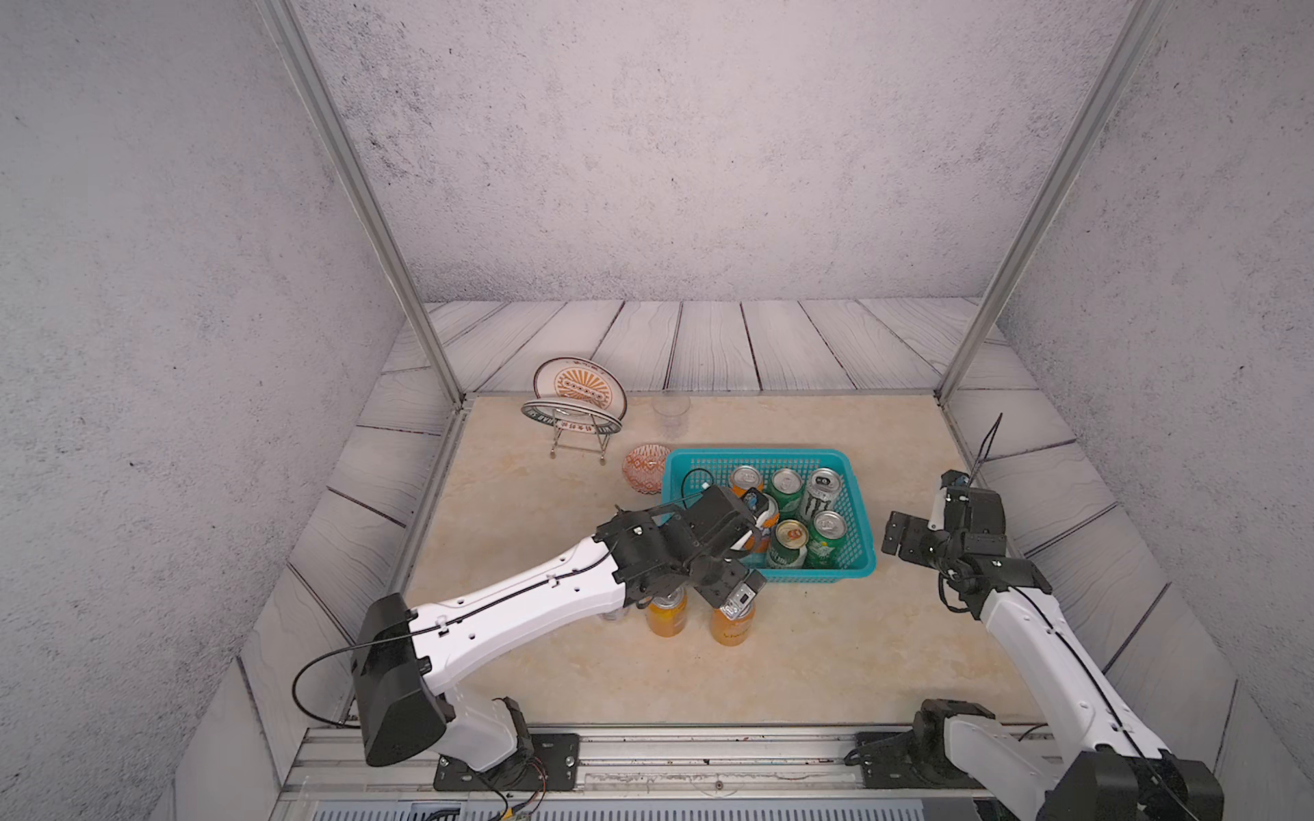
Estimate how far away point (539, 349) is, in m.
1.17
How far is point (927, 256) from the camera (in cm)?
100.3
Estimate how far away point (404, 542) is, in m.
1.04
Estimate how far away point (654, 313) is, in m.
1.10
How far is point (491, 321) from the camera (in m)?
1.12
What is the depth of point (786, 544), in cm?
85.5
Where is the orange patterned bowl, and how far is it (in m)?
(642, 465), 1.073 m
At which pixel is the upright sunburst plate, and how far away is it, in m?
(572, 378), 1.055 m
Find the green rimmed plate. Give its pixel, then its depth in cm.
(562, 413), 102.6 cm
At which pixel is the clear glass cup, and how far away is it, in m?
(673, 408), 1.091 m
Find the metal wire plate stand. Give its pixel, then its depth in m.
(592, 432), 1.087 m
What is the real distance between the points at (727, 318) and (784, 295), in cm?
12.5
